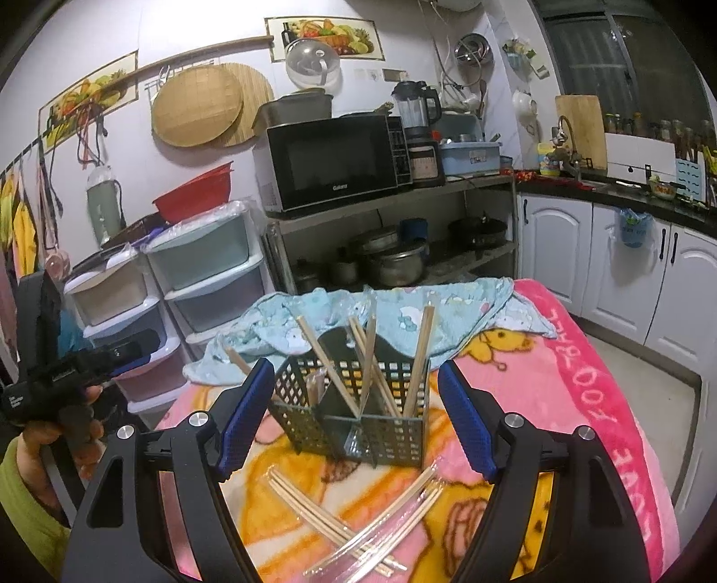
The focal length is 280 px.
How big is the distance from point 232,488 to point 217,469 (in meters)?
0.32

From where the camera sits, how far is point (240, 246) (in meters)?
0.76

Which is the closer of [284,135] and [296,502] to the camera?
[296,502]

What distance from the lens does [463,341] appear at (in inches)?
18.00

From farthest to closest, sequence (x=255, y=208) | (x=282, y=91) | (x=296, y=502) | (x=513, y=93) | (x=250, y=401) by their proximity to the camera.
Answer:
(x=513, y=93)
(x=282, y=91)
(x=255, y=208)
(x=296, y=502)
(x=250, y=401)

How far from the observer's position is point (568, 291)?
108.2 centimetres

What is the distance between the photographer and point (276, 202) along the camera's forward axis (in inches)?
30.57

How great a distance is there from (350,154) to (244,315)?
56.2 cm

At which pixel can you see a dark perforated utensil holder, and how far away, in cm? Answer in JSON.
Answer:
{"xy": [349, 420], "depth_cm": 25.3}

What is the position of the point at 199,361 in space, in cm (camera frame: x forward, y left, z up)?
(55.6, 36.5, -15.7)

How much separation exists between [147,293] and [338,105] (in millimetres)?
1080

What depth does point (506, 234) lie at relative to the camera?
4.217 ft

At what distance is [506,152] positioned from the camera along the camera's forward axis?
1.32 metres

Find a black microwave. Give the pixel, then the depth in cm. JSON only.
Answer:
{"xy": [335, 161], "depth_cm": 74.9}

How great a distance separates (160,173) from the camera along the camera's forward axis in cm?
79.1

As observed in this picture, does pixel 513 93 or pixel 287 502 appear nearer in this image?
pixel 287 502

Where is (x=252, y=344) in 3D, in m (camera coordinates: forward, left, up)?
(0.526, 0.209, -0.101)

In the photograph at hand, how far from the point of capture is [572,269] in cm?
102.0

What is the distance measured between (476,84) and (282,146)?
1356mm
